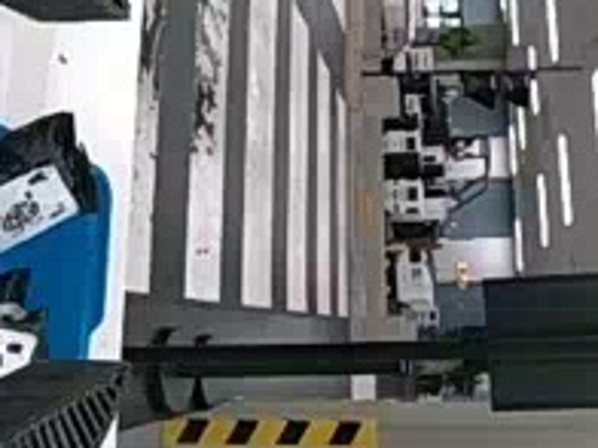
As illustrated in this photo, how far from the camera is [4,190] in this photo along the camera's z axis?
41.3 cm

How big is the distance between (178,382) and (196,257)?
54.5cm

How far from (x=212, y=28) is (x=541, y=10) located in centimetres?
494.5

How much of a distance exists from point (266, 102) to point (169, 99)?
1.406 m

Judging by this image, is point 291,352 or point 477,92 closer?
point 291,352

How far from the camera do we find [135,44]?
74.7 centimetres

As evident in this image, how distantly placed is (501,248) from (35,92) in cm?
839.2

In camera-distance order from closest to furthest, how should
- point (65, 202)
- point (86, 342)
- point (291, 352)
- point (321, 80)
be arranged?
point (65, 202) → point (86, 342) → point (291, 352) → point (321, 80)

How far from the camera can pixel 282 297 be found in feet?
14.144

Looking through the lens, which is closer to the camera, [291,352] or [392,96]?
[291,352]

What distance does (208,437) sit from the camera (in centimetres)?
252.5

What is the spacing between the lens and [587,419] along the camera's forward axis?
233.7 cm

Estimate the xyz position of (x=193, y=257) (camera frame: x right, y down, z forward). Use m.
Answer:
(-0.439, 0.139, 2.896)

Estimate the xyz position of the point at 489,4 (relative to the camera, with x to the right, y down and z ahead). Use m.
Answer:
(2.215, -2.554, 7.375)

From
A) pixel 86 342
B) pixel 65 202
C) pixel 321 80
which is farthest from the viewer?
pixel 321 80

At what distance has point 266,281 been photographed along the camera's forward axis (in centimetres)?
395.8

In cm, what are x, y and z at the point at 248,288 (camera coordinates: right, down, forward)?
(-25.8, 33.7, 360.9)

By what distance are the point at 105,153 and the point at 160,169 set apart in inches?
76.70

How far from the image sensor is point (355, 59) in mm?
7107

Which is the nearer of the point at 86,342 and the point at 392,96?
the point at 86,342

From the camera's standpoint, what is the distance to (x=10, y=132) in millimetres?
419

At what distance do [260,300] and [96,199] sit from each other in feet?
11.169

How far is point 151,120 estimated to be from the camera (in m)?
2.518
